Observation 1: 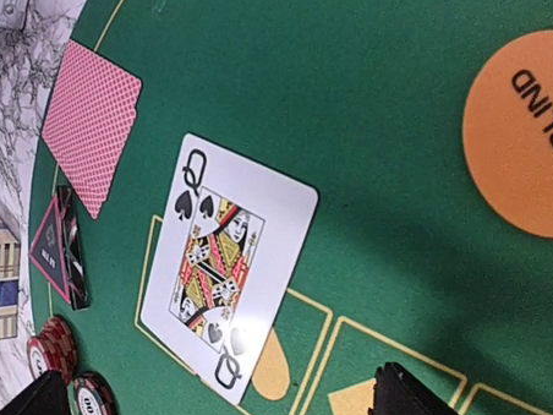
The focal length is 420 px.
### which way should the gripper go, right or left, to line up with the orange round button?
right

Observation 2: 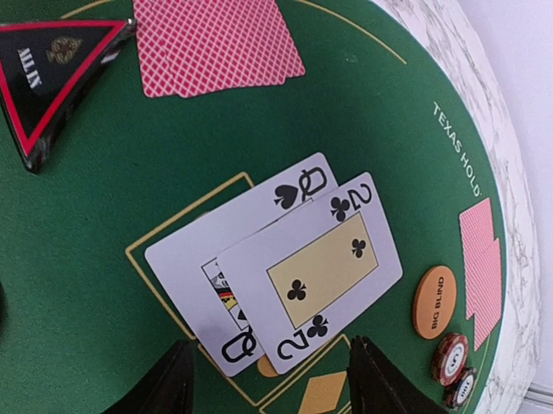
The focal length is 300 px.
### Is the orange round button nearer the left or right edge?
right

